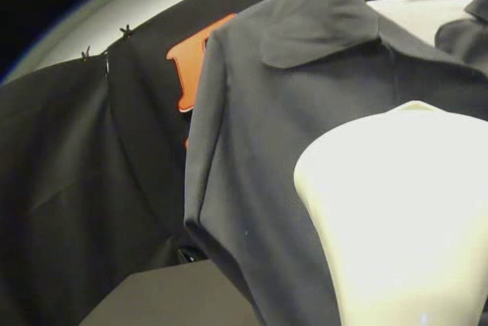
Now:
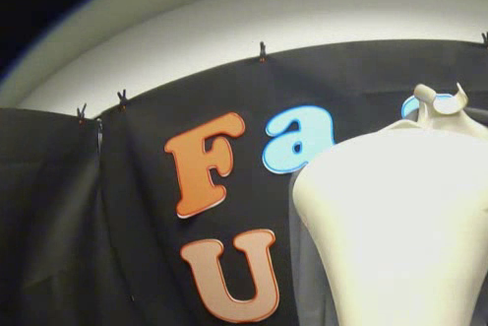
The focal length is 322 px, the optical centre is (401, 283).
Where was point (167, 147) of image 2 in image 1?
[169, 55]
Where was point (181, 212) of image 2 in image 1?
[183, 106]
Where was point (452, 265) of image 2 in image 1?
moved
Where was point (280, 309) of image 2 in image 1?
hidden
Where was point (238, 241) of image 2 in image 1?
hidden
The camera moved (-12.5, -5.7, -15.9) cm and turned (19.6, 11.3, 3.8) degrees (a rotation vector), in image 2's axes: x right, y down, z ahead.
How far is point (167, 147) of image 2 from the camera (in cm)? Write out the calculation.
Match in image 1: (169, 55)
Lens distortion: too large to triangulate
Depth by eye: about 80.6 cm
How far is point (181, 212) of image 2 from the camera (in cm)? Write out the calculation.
Match in image 1: (183, 106)
Lens distortion: too large to triangulate
Depth by eye: about 87.9 cm
